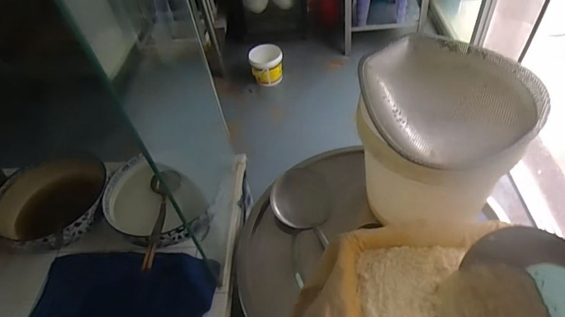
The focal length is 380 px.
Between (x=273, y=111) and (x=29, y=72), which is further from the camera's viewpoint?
(x=273, y=111)

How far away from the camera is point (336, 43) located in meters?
2.336

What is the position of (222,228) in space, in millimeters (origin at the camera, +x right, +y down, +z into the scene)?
(-126, 148, 815)

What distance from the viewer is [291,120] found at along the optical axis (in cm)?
224.1

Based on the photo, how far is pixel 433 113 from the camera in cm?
62.3

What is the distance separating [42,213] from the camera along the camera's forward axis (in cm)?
87.4

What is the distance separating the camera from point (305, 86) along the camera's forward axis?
2.256 meters

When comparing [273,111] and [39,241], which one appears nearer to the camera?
[39,241]

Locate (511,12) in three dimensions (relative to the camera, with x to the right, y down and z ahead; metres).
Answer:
(1.035, -0.660, 1.681)

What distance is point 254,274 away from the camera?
0.746m

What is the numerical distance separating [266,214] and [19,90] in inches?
26.78

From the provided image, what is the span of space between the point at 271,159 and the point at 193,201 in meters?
1.315

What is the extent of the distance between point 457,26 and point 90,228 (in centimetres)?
240.5

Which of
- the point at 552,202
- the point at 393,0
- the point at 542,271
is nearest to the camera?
the point at 542,271

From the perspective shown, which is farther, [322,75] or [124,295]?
[322,75]

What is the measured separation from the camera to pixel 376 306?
0.542 metres

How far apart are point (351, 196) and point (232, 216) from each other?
258 mm

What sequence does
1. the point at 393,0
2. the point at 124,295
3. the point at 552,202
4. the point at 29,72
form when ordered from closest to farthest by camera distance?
1. the point at 124,295
2. the point at 29,72
3. the point at 552,202
4. the point at 393,0

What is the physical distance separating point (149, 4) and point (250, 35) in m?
0.581

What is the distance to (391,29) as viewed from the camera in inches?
85.59

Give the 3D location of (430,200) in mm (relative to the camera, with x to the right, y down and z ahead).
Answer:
(245, 70, 619)

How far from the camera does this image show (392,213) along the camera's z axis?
2.288ft

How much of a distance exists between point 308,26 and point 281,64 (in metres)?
0.437
